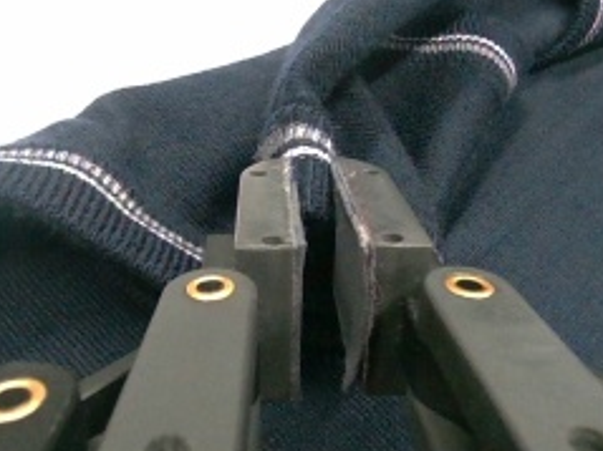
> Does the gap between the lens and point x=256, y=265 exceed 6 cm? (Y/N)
Y.
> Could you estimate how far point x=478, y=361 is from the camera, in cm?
6.5 cm.
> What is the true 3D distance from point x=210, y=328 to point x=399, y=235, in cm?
3.5 cm.
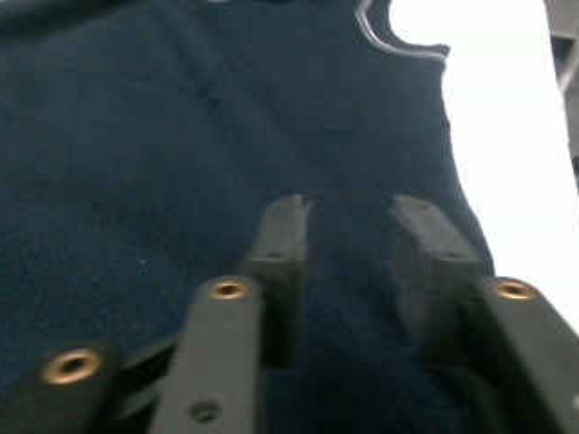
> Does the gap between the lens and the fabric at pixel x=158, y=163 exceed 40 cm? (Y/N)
N.
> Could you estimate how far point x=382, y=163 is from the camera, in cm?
21.3 cm.
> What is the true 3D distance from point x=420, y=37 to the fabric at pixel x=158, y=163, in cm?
24.8 cm.
